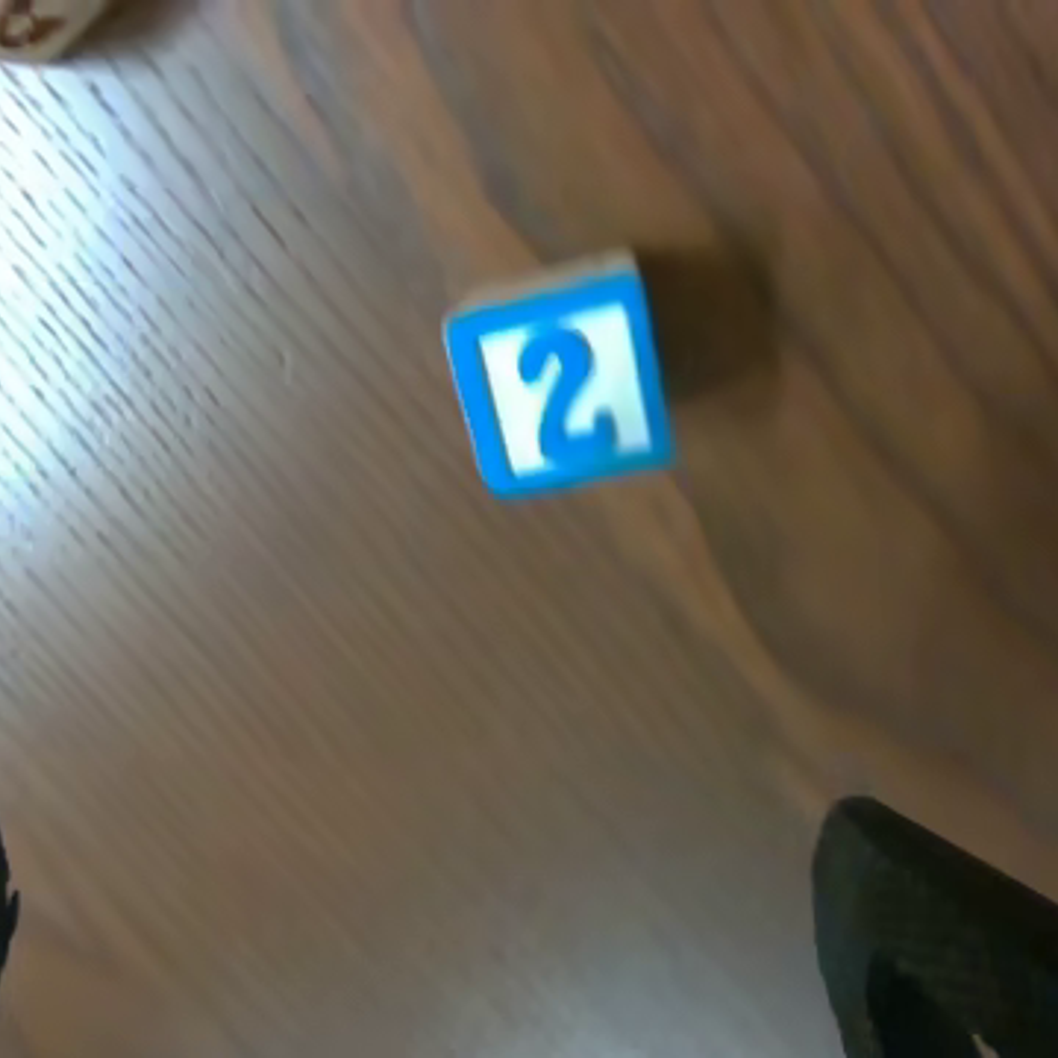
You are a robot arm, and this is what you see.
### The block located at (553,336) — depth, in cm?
14.2 centimetres from the camera.

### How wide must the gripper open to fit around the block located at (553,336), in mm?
I'd put it at 29 millimetres.

